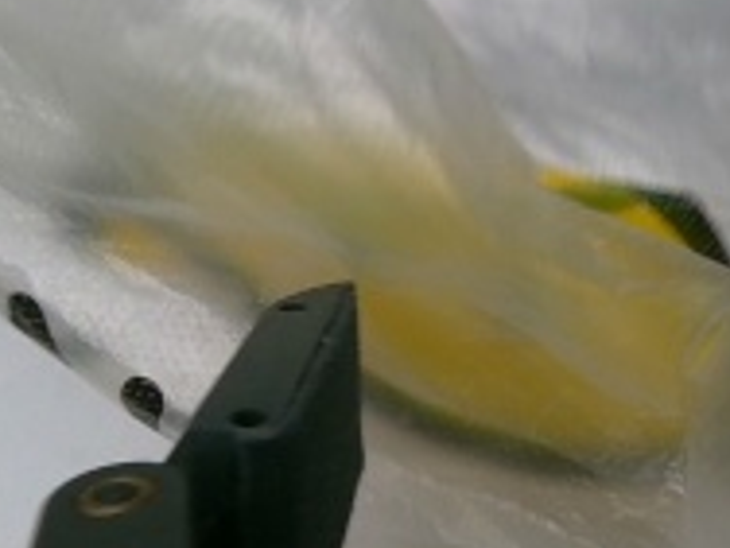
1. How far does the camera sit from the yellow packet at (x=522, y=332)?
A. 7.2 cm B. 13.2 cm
B
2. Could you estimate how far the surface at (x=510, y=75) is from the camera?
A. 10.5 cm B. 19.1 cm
B
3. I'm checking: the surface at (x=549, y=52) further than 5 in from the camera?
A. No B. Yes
B
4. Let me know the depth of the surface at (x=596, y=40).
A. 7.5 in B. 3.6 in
A
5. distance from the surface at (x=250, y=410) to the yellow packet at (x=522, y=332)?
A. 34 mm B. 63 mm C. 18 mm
B
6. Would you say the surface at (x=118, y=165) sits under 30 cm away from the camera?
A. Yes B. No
A
